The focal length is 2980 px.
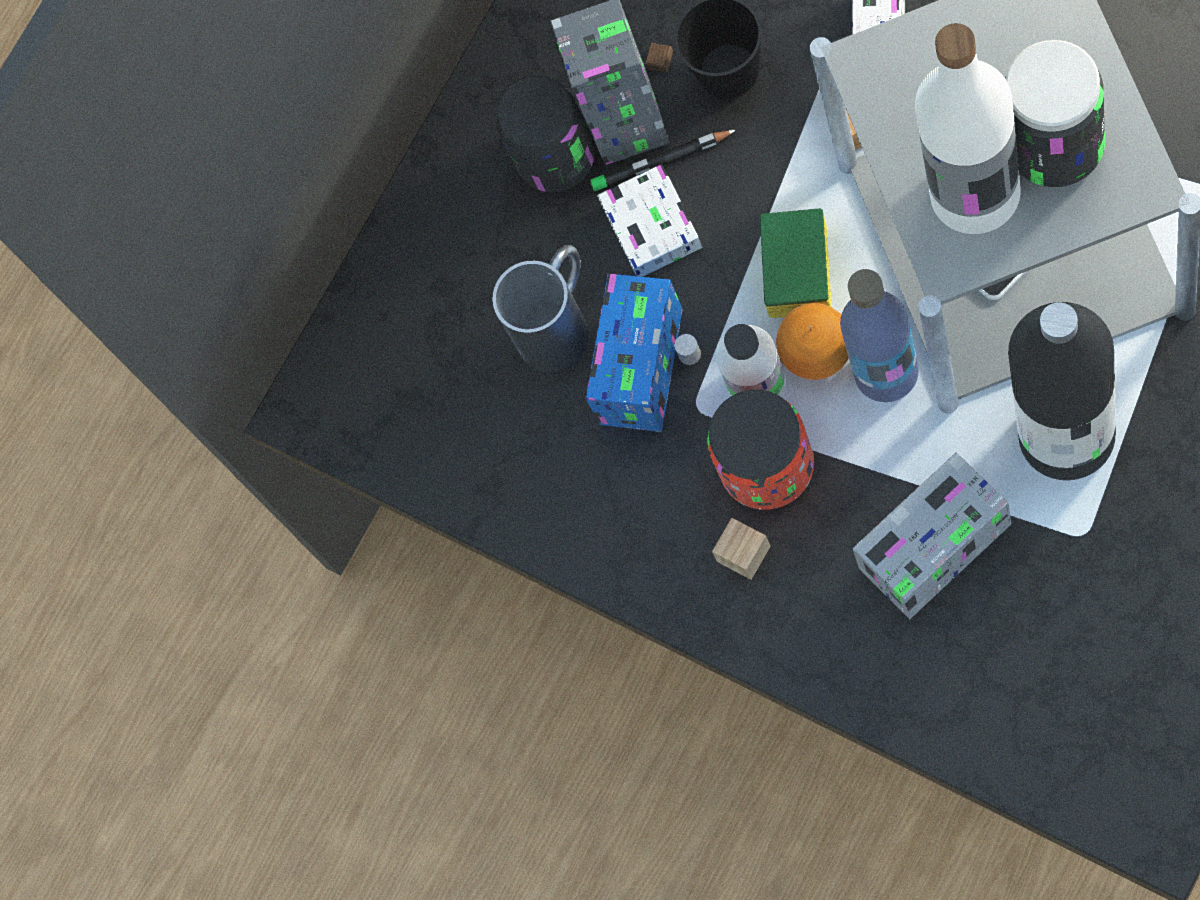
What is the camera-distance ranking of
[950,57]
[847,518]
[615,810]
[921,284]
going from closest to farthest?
[950,57]
[921,284]
[847,518]
[615,810]

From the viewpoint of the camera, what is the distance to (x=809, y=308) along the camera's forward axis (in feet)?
8.970

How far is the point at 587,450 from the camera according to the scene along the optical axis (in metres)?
2.793

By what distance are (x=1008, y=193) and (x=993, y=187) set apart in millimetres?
40

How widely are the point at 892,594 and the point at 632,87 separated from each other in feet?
1.713

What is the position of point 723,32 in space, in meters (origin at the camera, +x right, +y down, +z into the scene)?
(0.119, -0.402, 2.868)

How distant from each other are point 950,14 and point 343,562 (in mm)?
1178

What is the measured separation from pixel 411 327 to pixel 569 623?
2.101 feet

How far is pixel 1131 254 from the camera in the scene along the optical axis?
2.749m

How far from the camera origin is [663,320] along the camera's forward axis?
2.733m

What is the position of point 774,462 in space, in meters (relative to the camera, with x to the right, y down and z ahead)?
(0.155, 0.011, 2.649)

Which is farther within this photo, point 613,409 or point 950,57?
point 613,409

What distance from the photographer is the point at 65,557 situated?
11.573 feet

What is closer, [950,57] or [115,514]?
[950,57]

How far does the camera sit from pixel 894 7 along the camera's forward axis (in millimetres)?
2813

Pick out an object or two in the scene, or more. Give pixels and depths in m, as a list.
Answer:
- cap (687, 349): 2.776 m
- sponge (794, 260): 2.771 m

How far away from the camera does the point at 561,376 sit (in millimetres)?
2819

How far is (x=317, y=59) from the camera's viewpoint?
281.4 cm
